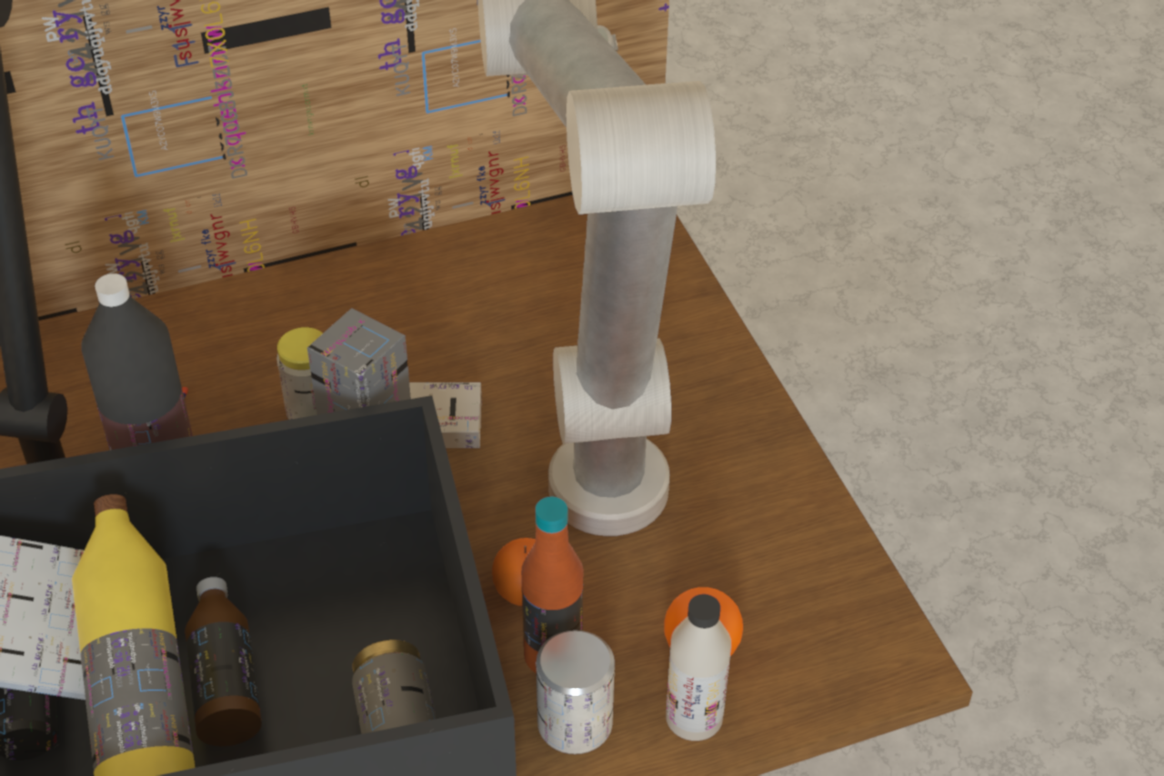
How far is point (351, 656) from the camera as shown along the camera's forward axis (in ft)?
5.895

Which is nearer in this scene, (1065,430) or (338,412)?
(338,412)

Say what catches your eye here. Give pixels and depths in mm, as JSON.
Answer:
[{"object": "bottle", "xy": [698, 671], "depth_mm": 1648}]

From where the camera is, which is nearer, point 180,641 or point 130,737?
point 130,737

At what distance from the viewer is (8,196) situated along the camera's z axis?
1685 mm

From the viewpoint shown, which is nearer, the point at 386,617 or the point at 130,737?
the point at 130,737

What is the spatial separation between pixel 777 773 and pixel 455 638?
111.0cm

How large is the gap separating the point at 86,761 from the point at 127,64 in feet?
2.467

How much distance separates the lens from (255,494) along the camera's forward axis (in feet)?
6.053

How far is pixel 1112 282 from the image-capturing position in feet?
11.677

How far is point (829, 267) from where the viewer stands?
11.760 feet

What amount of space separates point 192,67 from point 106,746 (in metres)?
0.784

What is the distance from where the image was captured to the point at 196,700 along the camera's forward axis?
5.581 feet

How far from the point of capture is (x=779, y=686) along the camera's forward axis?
1778mm

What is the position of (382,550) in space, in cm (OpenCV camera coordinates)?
(-21.4, 17.4, 189.2)

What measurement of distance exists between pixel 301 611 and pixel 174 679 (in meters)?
0.235

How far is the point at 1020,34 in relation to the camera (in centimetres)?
414.9

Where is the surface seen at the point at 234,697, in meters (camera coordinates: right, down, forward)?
(-0.333, 0.297, 1.690)
